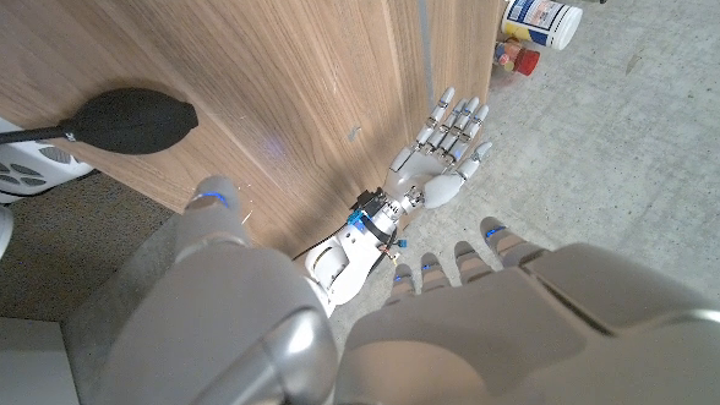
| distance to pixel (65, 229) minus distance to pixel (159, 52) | 0.76 m |
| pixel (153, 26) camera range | 0.26 m |
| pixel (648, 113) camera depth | 0.88 m |
